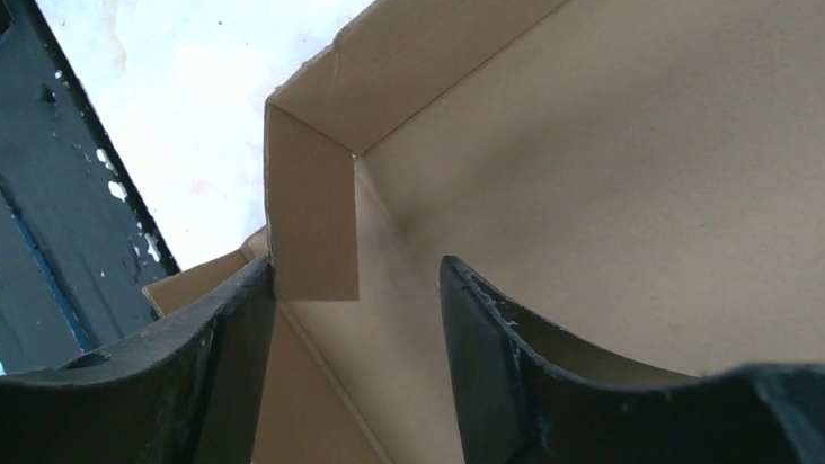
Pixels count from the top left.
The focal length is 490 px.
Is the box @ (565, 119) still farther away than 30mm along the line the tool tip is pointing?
Yep.
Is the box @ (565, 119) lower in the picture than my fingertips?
Nope.
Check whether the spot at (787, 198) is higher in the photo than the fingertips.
Yep.
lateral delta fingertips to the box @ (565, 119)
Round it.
Best guess: 0.07m right.
